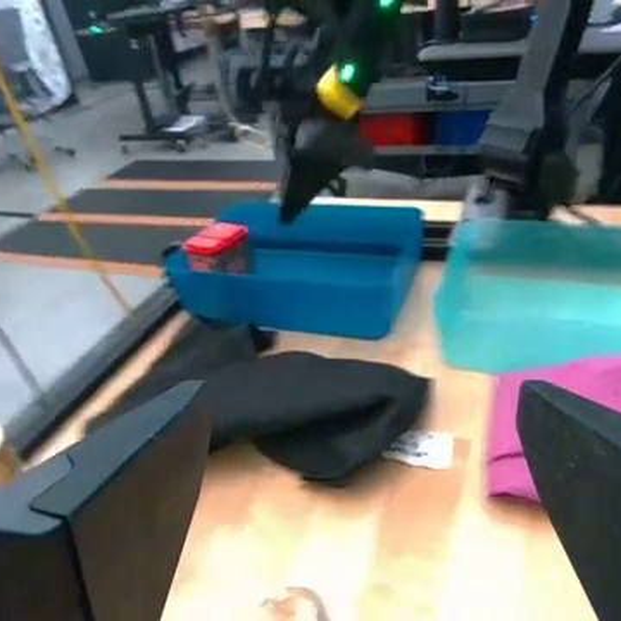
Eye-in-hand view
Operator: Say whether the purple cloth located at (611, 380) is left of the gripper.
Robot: No
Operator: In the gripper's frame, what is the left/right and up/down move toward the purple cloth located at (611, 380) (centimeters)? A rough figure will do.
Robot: Right: 20 centimeters and down: 12 centimeters
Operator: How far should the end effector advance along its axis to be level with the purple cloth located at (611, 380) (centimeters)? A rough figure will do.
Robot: 26 centimeters
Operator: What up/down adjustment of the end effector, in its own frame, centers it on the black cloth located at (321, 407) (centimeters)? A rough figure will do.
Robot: Down: 15 centimeters
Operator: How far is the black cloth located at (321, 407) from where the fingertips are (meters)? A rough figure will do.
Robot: 0.31 meters
